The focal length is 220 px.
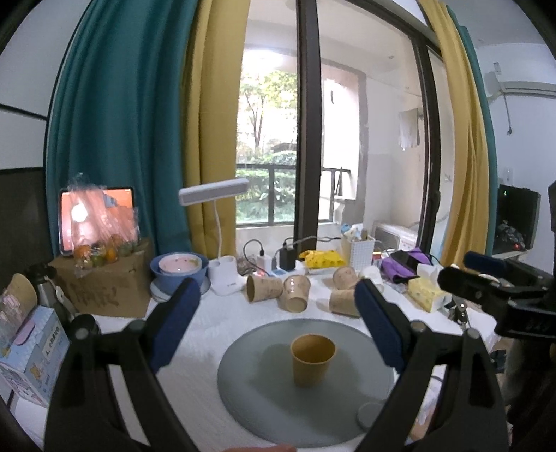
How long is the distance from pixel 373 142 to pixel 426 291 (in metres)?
0.921

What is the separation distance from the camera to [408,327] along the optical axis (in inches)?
2.78

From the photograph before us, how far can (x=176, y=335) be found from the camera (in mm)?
82

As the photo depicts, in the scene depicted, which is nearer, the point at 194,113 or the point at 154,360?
the point at 154,360

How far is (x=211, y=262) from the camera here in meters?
0.601

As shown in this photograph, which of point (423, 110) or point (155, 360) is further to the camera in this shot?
point (423, 110)

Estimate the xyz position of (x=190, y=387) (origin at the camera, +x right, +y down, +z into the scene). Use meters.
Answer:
(-0.141, 0.263, 0.257)

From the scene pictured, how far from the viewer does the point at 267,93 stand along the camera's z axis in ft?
2.496

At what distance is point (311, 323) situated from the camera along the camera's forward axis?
1.496ft

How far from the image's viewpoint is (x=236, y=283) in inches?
23.76

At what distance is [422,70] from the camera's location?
0.826m

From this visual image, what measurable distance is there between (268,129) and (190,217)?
0.513 metres

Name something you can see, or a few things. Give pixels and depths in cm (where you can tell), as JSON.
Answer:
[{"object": "round grey mat", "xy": [263, 394], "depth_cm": 26.4}, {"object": "white tablecloth", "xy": [207, 323], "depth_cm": 43.1}, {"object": "yellow cup", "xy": [313, 361]}]

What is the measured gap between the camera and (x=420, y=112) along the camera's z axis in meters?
1.051

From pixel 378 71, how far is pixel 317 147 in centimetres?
76.4

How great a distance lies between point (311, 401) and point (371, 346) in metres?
0.182

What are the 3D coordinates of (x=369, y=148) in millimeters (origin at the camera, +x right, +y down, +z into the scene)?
(520, -440, 1098)

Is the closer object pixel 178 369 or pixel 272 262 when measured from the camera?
pixel 178 369
